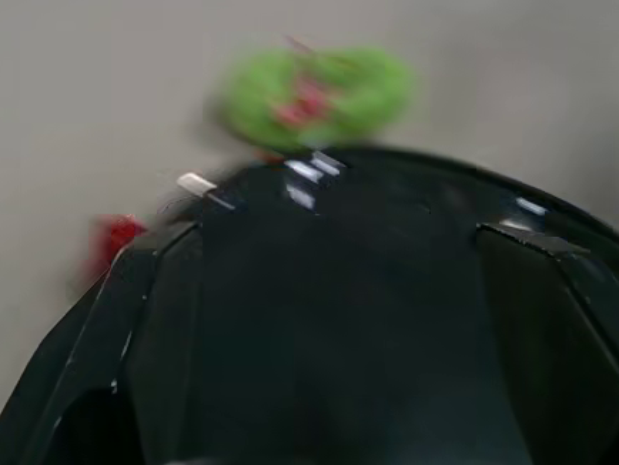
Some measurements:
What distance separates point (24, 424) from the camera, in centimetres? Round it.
Roughly 6 cm from the viewpoint.
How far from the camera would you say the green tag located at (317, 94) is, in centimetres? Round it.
The camera is 23 cm from the green tag located at (317, 94).
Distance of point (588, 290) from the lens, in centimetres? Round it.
Point (588, 290) sits about 7 cm away.
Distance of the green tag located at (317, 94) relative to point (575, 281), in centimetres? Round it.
Roughly 18 cm in a straight line.
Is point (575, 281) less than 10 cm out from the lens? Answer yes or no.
yes
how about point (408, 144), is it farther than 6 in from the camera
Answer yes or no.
yes
